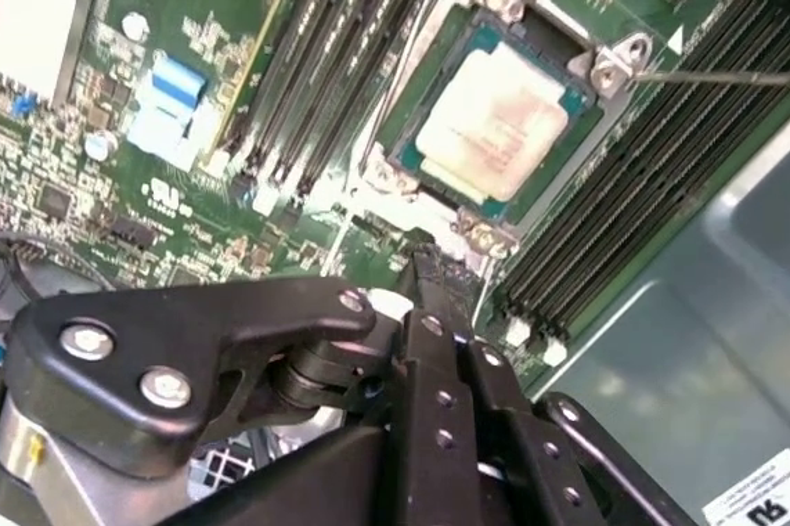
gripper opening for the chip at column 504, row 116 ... 0.042 metres
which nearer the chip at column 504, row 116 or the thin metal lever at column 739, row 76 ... the thin metal lever
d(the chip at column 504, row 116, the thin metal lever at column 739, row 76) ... 0.070 metres
